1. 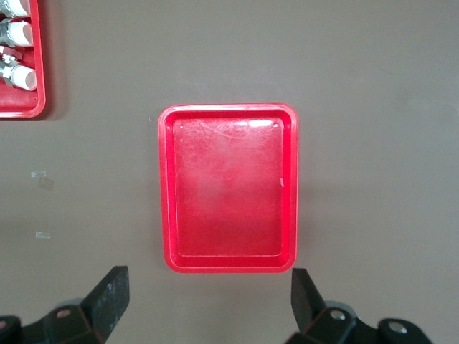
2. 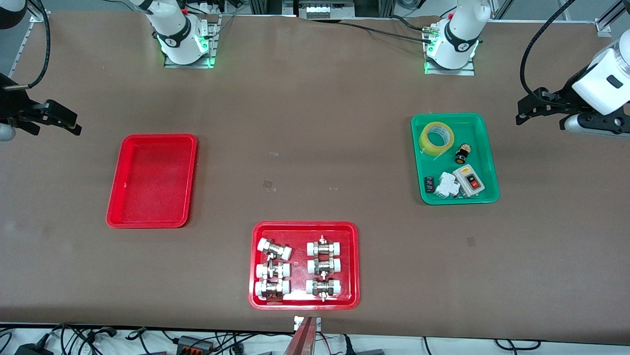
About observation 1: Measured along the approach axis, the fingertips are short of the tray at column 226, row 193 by 40.0 cm.
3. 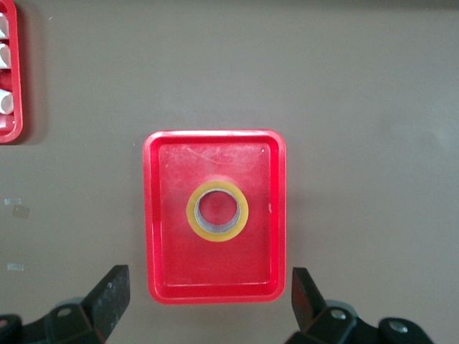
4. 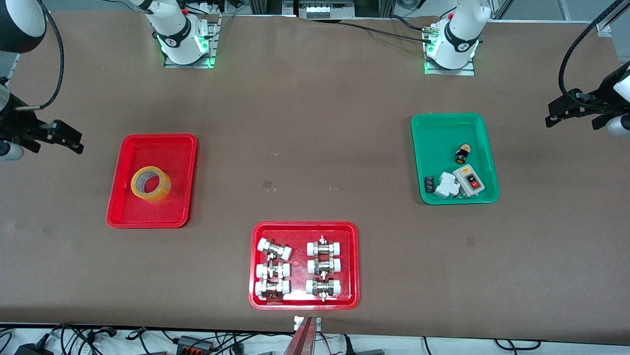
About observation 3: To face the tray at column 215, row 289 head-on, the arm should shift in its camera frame down.
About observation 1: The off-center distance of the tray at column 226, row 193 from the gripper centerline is 0.4 cm right.
